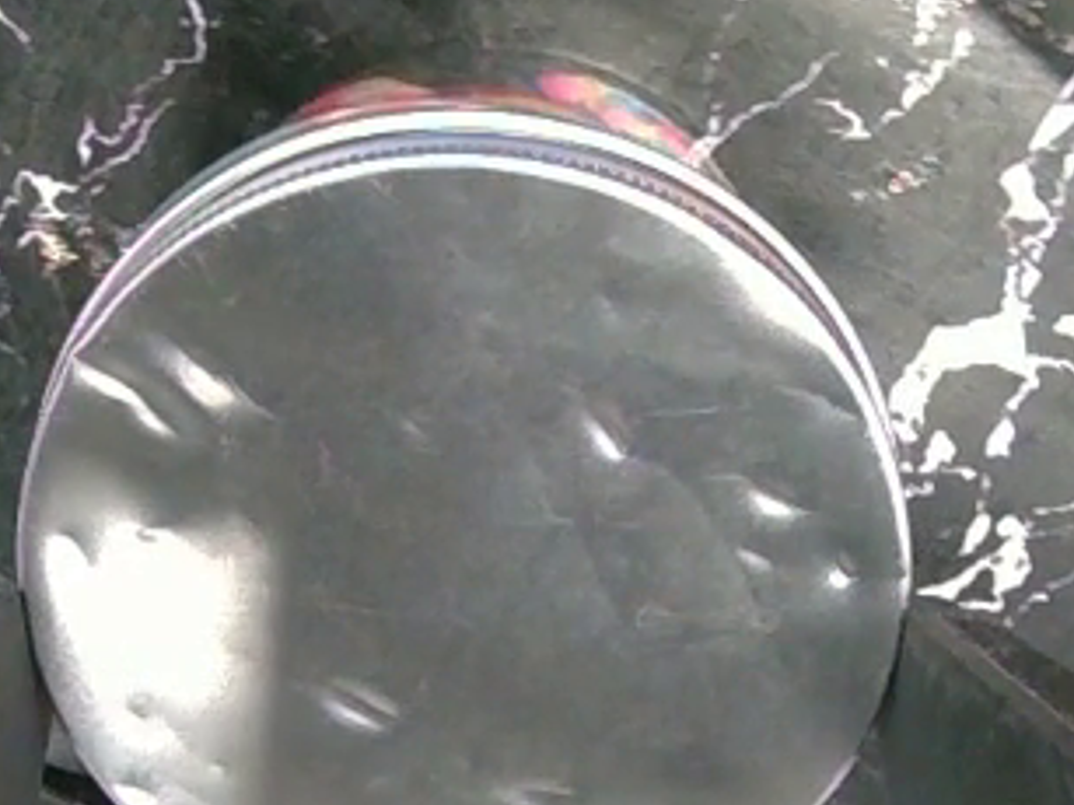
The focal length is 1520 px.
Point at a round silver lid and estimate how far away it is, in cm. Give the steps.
Position in the image: (470, 526)
Opposite edges: (22, 537), (904, 537)
Span in the image = 904 - 22 = 882 px
Real span ≈ 8.0 cm
Depth = focal length × real span / span in the image = 1520 × 8.0 / 882 = 13.8 cm
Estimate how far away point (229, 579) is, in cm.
13.9
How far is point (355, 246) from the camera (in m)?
0.128
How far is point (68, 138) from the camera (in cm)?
20.1
